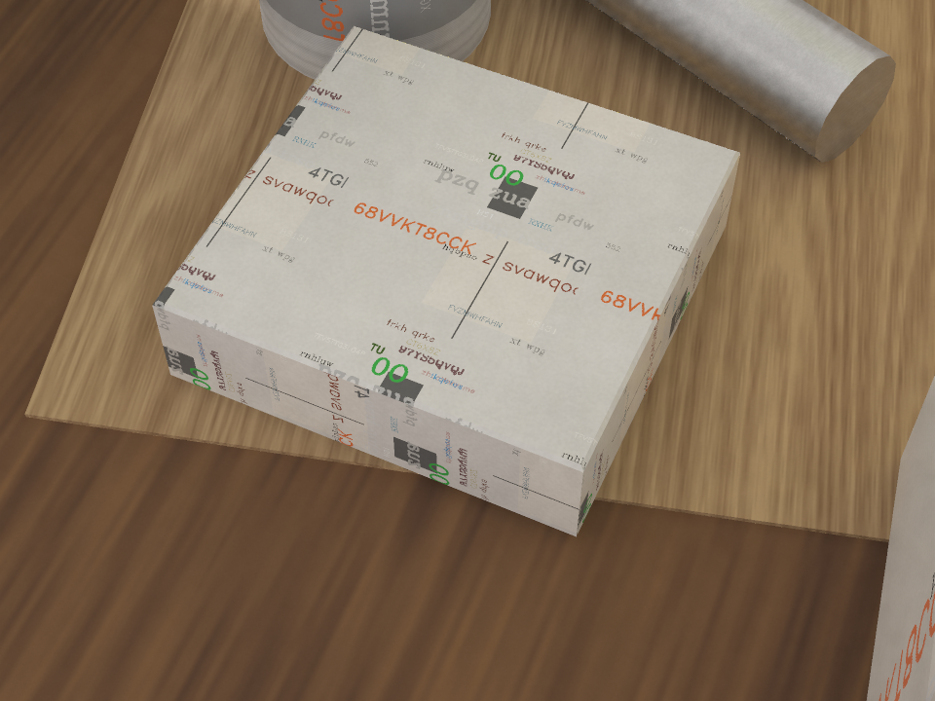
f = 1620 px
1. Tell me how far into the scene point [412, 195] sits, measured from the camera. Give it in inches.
approximately 12.7 in
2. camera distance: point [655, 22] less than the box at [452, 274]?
no
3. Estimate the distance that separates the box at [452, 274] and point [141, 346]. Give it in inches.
approximately 2.7 in
